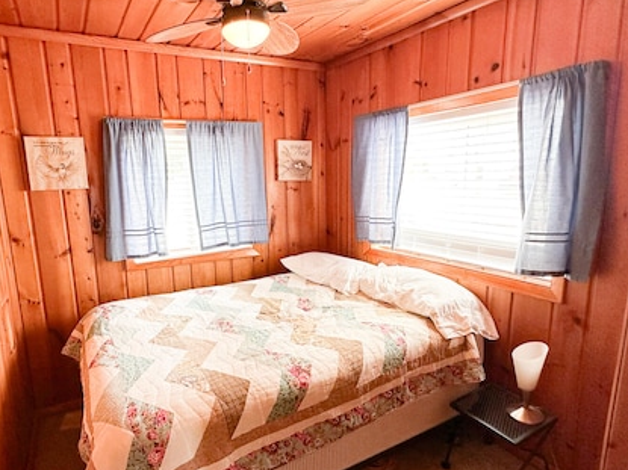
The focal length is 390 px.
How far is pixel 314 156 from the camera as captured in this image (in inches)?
132

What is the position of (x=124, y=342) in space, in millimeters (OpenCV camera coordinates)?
(-929, 525, 1784)

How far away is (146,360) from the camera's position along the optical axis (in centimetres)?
163

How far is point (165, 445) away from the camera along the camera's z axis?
124cm

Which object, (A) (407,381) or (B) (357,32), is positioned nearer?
(A) (407,381)

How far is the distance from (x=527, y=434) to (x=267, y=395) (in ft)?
3.75

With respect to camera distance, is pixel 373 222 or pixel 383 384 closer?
pixel 383 384

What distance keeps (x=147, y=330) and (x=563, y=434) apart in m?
2.13

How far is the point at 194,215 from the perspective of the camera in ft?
9.23

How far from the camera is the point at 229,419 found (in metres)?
1.38

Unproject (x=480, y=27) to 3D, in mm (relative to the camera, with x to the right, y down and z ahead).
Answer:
(860, -1102, 2265)

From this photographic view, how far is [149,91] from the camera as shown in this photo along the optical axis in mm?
2550

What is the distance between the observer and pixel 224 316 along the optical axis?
218cm

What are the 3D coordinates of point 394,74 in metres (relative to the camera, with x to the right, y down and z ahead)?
(0.51, -1.07, 2.75)

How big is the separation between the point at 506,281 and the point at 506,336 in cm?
31

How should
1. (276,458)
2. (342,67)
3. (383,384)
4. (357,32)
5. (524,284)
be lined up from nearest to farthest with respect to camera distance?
(276,458)
(383,384)
(524,284)
(357,32)
(342,67)

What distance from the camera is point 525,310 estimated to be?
217 centimetres

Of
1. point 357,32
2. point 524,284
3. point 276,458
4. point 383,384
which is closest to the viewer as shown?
point 276,458

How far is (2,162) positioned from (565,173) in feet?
9.69

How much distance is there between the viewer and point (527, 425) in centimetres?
185

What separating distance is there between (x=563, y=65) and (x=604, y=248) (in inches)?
32.8

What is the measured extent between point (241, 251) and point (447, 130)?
1649 mm

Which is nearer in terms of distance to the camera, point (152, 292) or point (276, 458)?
point (276, 458)
